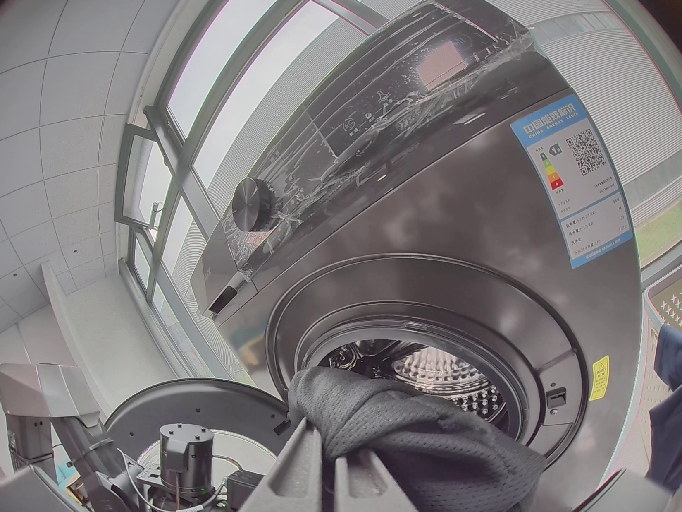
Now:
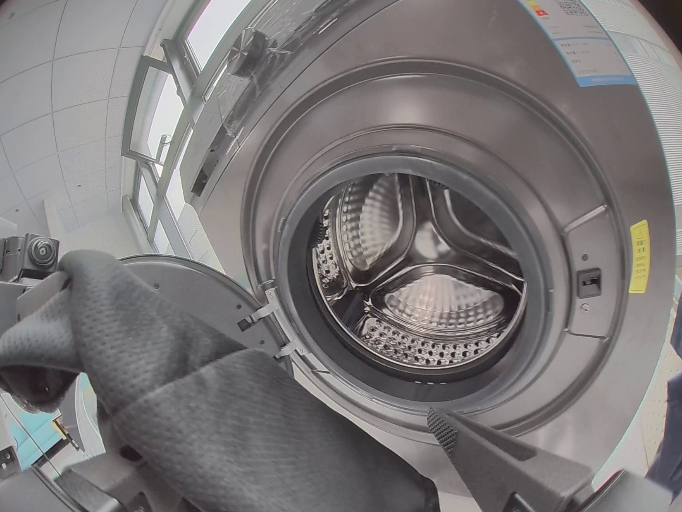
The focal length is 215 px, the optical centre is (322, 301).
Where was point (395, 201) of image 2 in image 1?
hidden
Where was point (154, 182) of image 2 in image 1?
[149, 246]
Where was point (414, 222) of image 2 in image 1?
hidden
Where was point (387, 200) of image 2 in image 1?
hidden
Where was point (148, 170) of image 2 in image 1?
[142, 235]
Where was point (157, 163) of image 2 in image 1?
[151, 228]
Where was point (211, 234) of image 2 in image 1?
[233, 345]
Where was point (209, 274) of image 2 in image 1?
[245, 392]
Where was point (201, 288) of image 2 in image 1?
[238, 406]
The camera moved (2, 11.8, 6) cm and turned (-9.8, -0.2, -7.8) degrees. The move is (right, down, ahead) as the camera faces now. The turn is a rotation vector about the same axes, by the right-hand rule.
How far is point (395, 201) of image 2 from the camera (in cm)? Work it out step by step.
Same point in image 1: hidden, so can't triangulate
Depth ≈ 42.9 cm
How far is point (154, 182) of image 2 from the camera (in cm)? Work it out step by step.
Same point in image 1: (149, 246)
Lens distortion: too large to triangulate
Depth ≈ 209.0 cm
